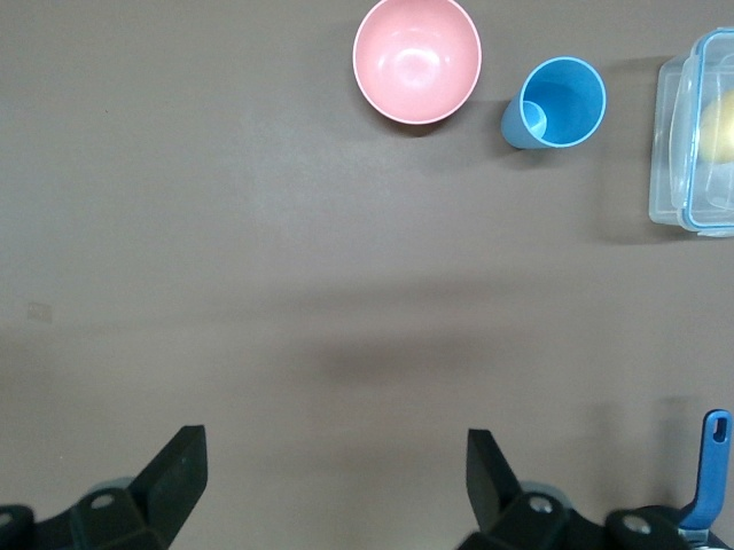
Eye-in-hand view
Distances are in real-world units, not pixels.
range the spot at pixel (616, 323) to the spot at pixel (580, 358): 2.5 inches
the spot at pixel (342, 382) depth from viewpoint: 22.4 inches
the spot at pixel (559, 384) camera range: 22.6 inches
